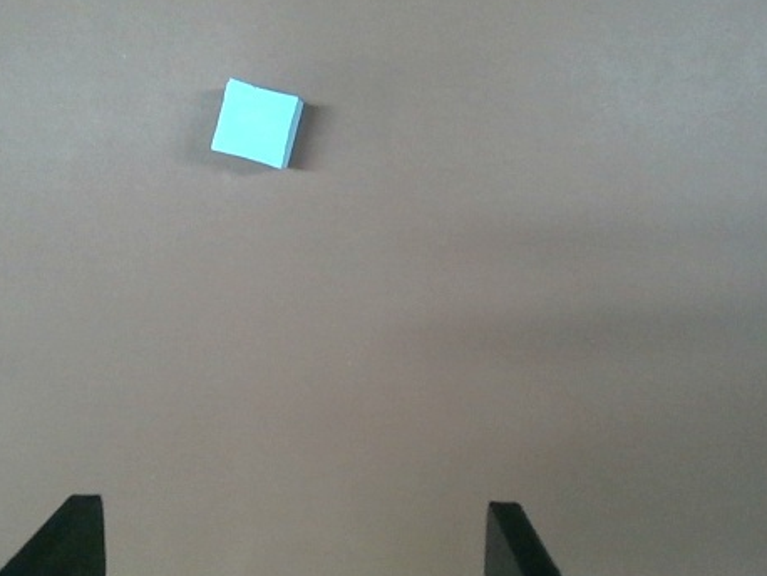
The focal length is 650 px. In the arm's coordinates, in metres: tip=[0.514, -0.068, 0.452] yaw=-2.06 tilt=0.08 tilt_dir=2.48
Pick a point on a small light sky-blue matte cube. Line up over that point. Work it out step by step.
Small light sky-blue matte cube: pixel (258, 118)
Where the gripper would land: (332, 280)
Error right in the image ~ -0.056 m
Error up in the image ~ 0.144 m
Image right, in the arm's axes = (cos(yaw), sin(yaw)) = (cos(-2.06), sin(-2.06)) = (-0.470, -0.883)
Image up, in the arm's axes = (-sin(yaw), cos(yaw)) = (0.883, -0.470)
Move = error right * image right + error up * image up = -0.056 * (-0.470, -0.883) + 0.144 * (0.883, -0.470) = (0.153, -0.018) m
New position = tip + move = (0.514, -0.068) + (0.153, -0.018) = (0.667, -0.086) m
Distance to move = sqrt(0.153**2 + (-0.018)**2) = 0.154 m
Lined up already (within 0.02 m)? 0.154 >= 0.02, so no
